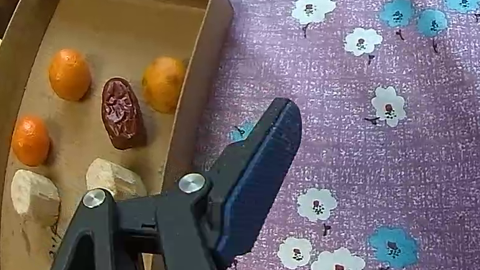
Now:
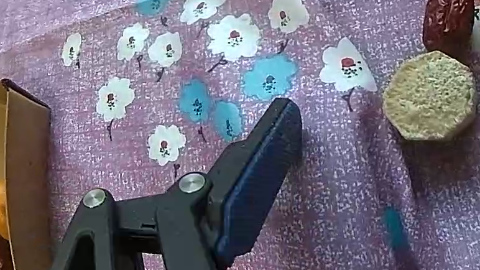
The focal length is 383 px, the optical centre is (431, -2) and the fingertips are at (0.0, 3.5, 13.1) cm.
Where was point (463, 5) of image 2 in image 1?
out of view
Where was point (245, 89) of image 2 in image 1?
[448, 5]
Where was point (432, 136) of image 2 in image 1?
out of view
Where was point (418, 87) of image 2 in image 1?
out of view
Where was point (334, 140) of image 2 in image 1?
out of view
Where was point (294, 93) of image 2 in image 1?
out of view
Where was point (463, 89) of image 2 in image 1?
out of view
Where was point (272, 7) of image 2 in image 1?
out of view
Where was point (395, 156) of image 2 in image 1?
out of view
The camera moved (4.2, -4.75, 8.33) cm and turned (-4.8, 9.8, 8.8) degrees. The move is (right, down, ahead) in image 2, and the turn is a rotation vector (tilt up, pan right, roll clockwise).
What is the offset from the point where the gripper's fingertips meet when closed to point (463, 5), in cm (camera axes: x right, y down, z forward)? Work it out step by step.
Same point in image 1: out of view, so can't triangulate
Depth by eye: about 14.8 cm
Right of the camera = (x - centre x) * depth / focal length = (463 - 431) * 14.8 / 383 = 1.2 cm
Down from the camera = (y - centre y) * depth / focal length = (5 - (-2)) * 14.8 / 383 = 0.3 cm
From the fingertips = (right, down, depth) - fingertips = (1.2, 0.3, 14.8) - (0.0, 3.5, 13.1) = (1.2, -3.2, 1.7) cm
Is that point where the fingertips would close? no
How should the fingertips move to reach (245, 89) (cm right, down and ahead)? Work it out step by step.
Same point in image 1: (448, 5)
Lens distortion: too large to triangulate
Depth by eye: about 13.7 cm
Right of the camera: about -7.4 cm
Down from the camera: about 3.7 cm
From the fingertips = (right, down, depth) - fingertips = (-7.4, 3.7, 13.7) - (0.0, 3.5, 13.1) = (-7.4, 0.2, 0.6) cm
Is that point where the fingertips would close? no
